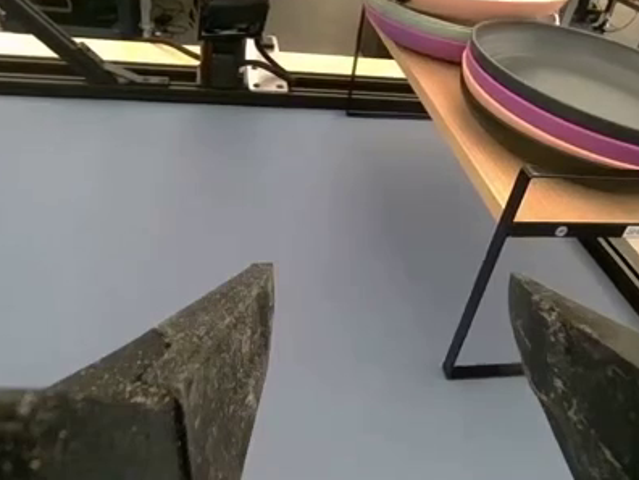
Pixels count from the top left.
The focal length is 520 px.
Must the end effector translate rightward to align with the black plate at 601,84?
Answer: Yes
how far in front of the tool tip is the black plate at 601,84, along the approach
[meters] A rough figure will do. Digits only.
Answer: 0.32
